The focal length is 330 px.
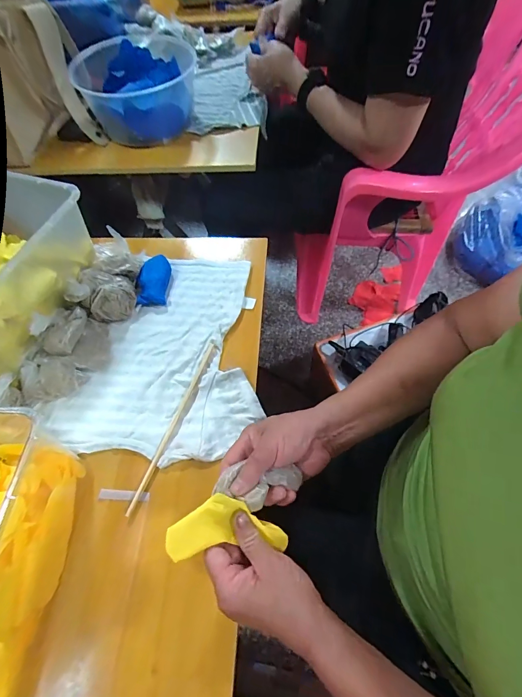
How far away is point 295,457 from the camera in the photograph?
0.322 meters

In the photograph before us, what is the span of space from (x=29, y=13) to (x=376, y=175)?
0.629 meters

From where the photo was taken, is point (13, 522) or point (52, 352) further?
point (52, 352)

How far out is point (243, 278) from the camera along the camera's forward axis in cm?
52.3

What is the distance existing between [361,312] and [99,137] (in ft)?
2.723

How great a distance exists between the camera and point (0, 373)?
0.428m

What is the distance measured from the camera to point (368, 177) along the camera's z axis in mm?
633

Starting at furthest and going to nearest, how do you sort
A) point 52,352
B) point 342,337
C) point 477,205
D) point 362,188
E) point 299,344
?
1. point 477,205
2. point 299,344
3. point 342,337
4. point 362,188
5. point 52,352

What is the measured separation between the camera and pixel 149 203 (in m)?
0.847

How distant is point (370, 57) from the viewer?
79.5 cm

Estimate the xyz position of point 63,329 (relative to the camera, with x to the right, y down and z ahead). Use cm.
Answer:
(-27.3, -2.6, 46.2)

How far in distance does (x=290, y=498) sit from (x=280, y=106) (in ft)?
2.467

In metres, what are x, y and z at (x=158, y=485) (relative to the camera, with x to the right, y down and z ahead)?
(-0.119, 0.159, 0.389)

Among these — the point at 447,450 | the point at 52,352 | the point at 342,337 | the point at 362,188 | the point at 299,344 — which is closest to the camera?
the point at 447,450

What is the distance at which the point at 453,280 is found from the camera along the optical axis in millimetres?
1117

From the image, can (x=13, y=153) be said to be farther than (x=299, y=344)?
No

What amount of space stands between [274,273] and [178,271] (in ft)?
2.272

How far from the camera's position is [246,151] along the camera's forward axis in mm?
621

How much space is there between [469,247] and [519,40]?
522 mm

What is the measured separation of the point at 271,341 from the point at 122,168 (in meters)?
0.603

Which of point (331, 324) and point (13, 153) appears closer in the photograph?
point (13, 153)

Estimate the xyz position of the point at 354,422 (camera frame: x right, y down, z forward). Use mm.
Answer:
(95, 75, 338)

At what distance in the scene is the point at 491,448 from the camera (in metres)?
0.214
